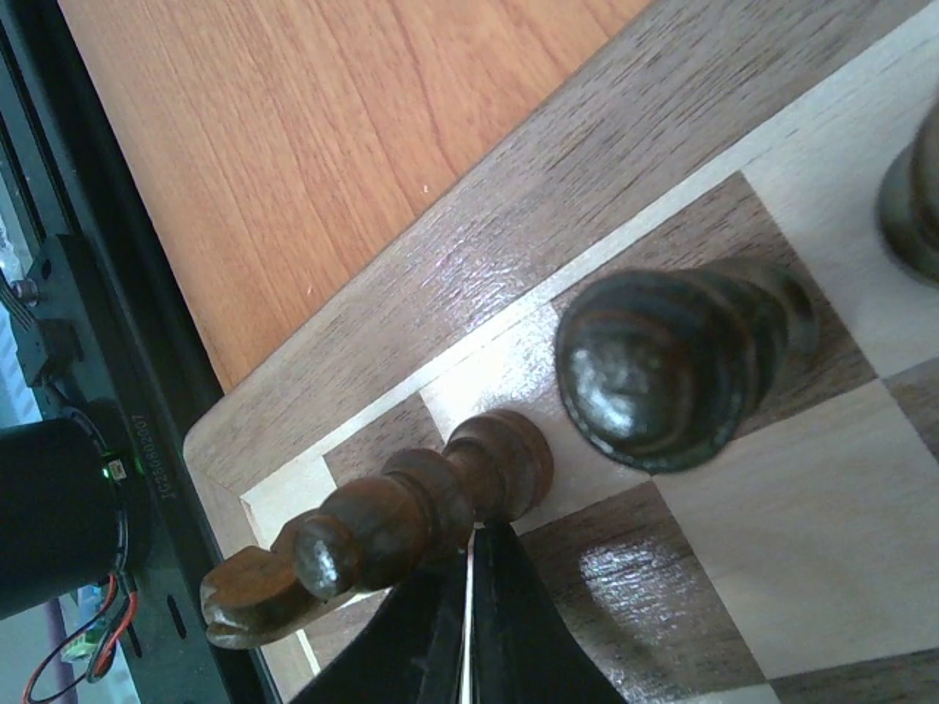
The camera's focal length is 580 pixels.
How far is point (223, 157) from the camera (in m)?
0.164
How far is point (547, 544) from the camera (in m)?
0.092
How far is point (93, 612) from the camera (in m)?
0.226
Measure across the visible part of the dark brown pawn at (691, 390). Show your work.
Physical size ≈ 1.2 cm
Edge pixels: (678, 272), (699, 463)
Size in the image = √((699 − 678)² + (463 − 272)²) = 192 px
